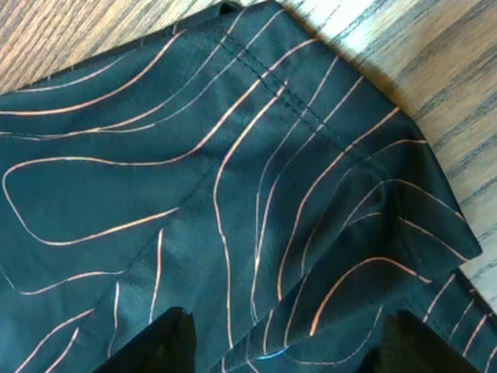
the fabric @ (200,176) lateral displacement: 2.8 cm to the left
vertical aim offset for the fabric @ (200,176), gripper frame: 0.8 cm up
